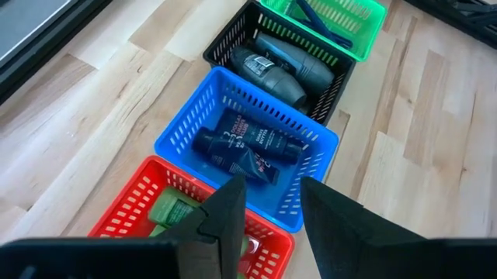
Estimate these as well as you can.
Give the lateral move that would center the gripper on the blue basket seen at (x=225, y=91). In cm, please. left: 4.0 cm
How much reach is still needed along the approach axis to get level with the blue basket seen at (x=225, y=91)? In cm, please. 19.5 cm
